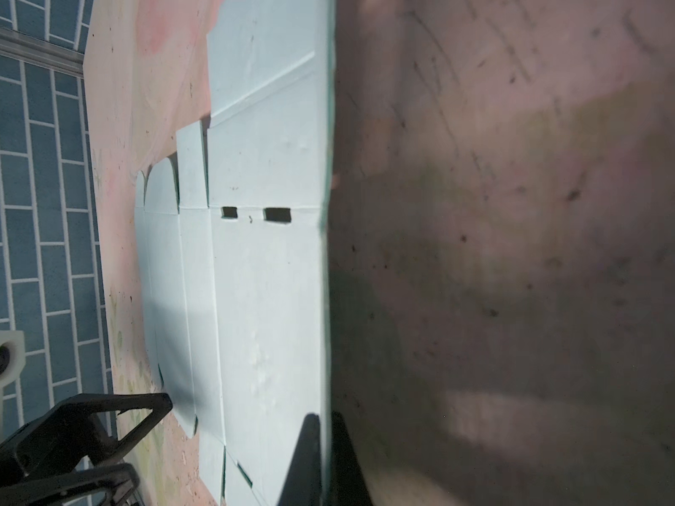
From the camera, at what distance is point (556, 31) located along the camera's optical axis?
6.6 cm

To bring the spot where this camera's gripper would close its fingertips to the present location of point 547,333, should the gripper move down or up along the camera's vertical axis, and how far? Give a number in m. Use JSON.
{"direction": "up", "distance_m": 0.037}

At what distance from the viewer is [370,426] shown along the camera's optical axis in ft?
0.339

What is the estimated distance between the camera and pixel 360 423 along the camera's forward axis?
0.347 ft

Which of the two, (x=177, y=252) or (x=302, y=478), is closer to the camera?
(x=302, y=478)

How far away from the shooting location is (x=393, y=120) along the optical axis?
0.301ft

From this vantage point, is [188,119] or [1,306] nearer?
[188,119]

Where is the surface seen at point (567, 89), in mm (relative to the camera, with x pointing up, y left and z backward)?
(32, -48, -65)

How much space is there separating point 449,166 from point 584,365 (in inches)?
2.09

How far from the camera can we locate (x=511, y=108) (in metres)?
0.072

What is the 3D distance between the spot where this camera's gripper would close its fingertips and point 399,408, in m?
0.028

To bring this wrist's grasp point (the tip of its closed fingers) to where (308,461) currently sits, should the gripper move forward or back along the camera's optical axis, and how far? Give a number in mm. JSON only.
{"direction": "back", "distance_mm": 22}

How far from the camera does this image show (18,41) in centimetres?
50.5

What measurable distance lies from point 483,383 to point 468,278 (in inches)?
1.04

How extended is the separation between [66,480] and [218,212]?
16.1 cm

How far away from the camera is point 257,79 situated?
11.7 centimetres

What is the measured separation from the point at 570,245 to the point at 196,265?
0.181 metres

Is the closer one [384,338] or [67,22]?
[384,338]

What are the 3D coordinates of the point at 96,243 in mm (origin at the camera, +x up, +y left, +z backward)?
(18, 511, -573)

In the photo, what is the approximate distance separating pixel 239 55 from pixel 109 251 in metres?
0.480

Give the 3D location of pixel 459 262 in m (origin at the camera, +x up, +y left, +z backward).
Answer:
(-0.003, -0.033, -0.080)

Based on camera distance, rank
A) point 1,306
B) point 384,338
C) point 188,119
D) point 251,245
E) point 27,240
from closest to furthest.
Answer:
1. point 384,338
2. point 251,245
3. point 188,119
4. point 1,306
5. point 27,240

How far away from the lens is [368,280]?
3.96 inches

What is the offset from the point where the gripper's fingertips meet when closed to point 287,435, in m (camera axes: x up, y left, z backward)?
(-0.021, 0.015, -0.029)

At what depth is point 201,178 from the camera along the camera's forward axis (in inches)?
6.70

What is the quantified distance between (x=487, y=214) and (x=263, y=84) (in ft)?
0.308

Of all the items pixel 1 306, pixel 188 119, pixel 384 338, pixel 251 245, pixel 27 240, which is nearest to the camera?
pixel 384 338
